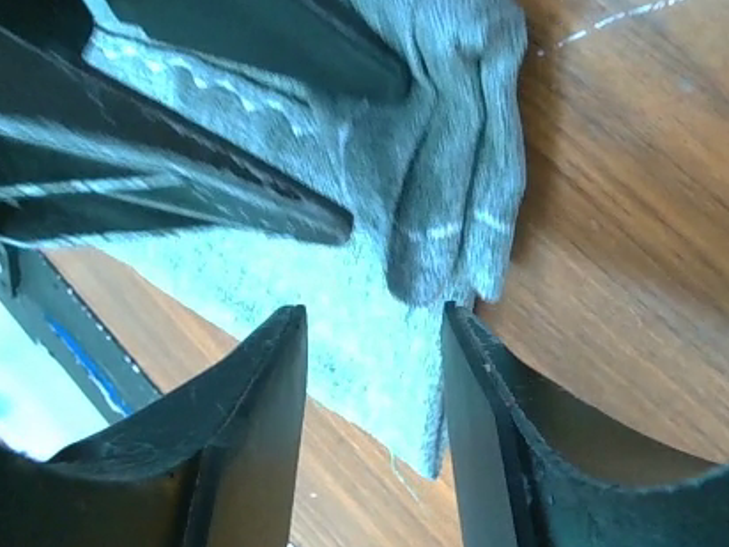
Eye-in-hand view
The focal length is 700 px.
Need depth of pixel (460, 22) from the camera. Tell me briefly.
It's 130 millimetres away.
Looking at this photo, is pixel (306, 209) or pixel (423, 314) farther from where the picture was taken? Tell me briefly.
It would be pixel (423, 314).
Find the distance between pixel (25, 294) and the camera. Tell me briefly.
Somewhere near 488 millimetres.
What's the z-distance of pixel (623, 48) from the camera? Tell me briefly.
About 128 millimetres from the camera.
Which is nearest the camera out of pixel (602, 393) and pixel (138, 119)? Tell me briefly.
Pixel (138, 119) is closest.
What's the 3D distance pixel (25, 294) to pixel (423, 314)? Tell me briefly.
It's about 387 millimetres.
